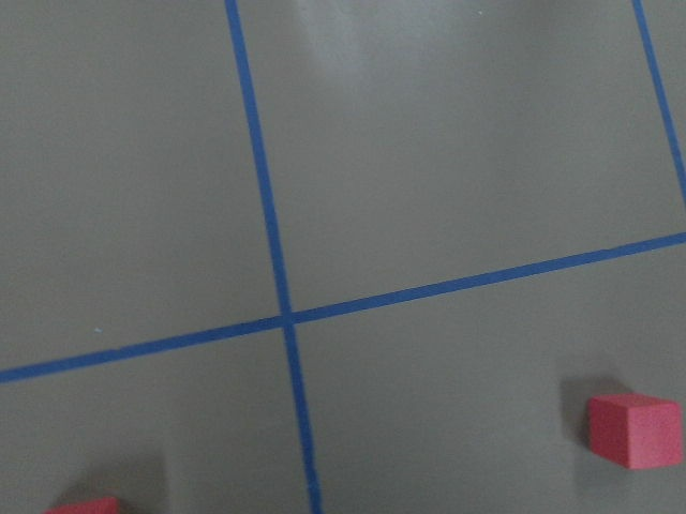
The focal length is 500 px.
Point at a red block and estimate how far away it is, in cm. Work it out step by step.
Pixel: (637, 433)
Opposite edges: (635, 394), (635, 468)
Span in pixels = 468 - 394 = 74 px
Physical span: about 6.0 cm
Depth = focal length * physical span / span in pixels = 500 * 6.0 / 74 = 40.5 cm
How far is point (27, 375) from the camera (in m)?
0.400
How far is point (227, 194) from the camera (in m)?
0.441
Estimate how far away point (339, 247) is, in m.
0.445
